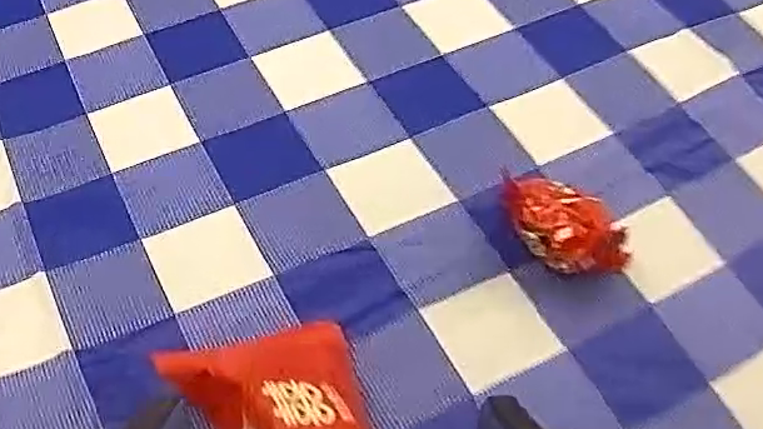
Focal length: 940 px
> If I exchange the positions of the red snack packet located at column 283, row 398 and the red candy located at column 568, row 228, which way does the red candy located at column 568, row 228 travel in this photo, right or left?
left
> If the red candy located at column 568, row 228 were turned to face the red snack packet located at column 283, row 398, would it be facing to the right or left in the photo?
left
